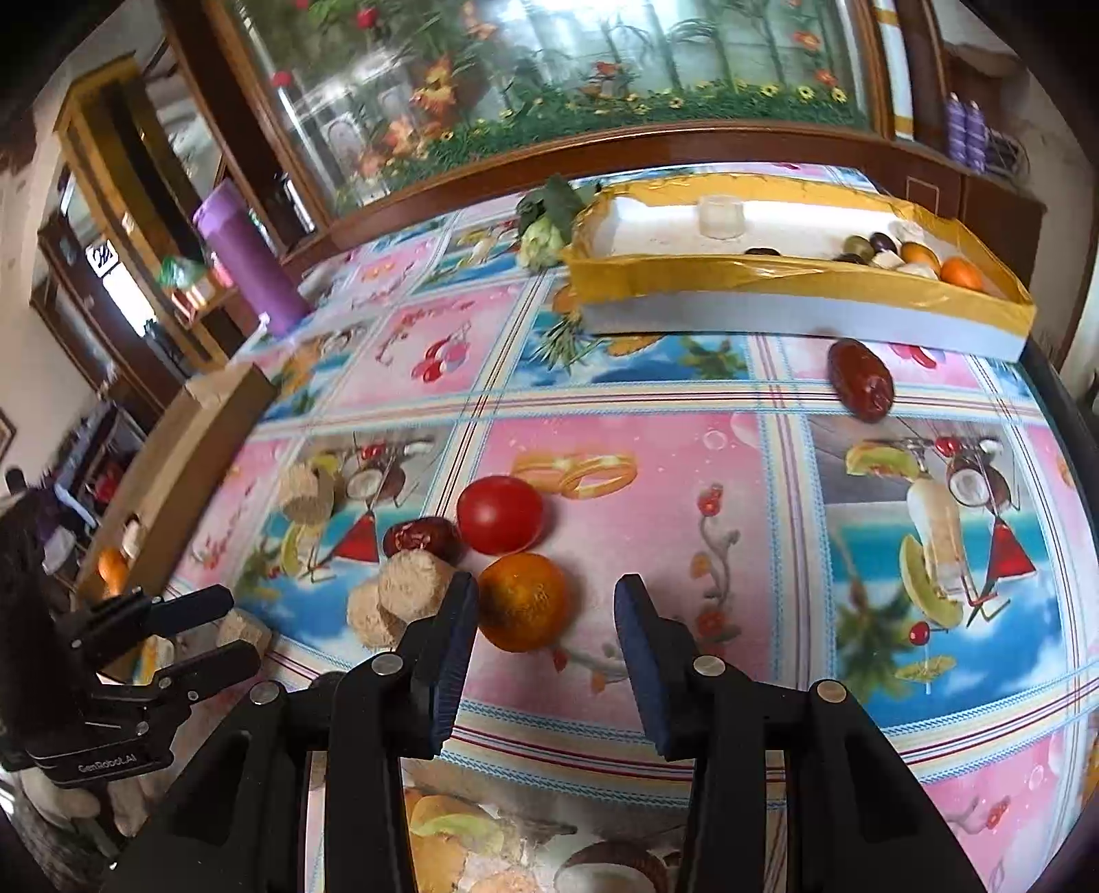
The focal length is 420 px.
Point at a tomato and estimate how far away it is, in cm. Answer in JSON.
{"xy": [498, 510], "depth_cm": 14.4}
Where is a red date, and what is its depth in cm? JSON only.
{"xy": [860, 379], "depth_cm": 13.3}
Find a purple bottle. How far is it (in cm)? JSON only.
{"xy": [223, 221], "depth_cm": 31.3}
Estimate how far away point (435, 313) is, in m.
0.309
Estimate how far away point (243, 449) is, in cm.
28.8
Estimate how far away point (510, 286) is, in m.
0.299
